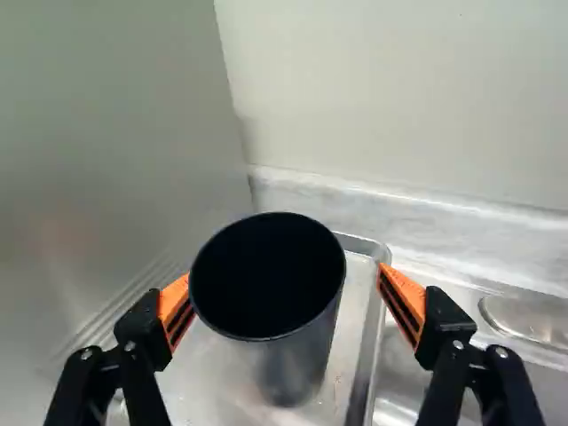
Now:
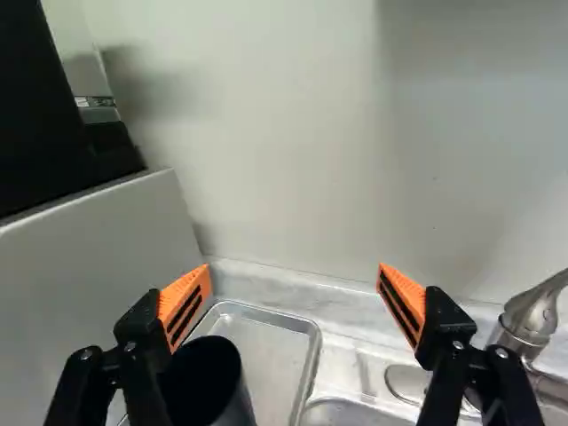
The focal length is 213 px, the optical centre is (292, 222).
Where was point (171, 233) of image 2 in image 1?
[212, 99]
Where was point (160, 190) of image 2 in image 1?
[198, 19]
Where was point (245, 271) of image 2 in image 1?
[295, 180]
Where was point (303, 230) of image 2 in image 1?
[387, 116]
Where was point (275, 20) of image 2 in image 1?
out of view
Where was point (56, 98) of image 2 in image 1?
out of view
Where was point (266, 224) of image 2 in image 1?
[332, 111]
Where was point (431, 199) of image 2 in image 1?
out of view
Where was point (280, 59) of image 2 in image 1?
out of view
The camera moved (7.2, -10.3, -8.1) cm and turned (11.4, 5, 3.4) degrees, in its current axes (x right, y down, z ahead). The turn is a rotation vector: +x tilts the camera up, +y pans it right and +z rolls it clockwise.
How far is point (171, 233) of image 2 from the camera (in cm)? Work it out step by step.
In image 1: (212, 99)
Lens distortion: small
Without the rotation = (212, 99) rotated by (-11.4, -5, -3.4) degrees = (192, 152)
Shift in y = 152 - 233 = -81 px
Pixels from centre = 152 - 222 = -70 px
Depth = (focal length · move down - pixels from centre · move ahead) / shift = (213 · (-10.3) - (-70) · (-8.1)) / (-81) = (-2193.9 - 567) / (-81) = -2760.9 / (-81) = 34.1 cm
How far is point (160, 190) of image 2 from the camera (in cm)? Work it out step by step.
In image 1: (198, 19)
Lens distortion: small
Without the rotation = (198, 19) rotated by (-11.4, -5, -3.4) degrees = (181, 87)
Shift in y = 87 - 190 = -103 px
Pixels from centre = 87 - 222 = -135 px
Depth = (focal length · move down - pixels from centre · move ahead) / shift = (213 · (-10.3) - (-135) · (-8.1)) / (-103) = (-2193.9 - 1093.5) / (-103) = -3287.4 / (-103) = 31.9 cm
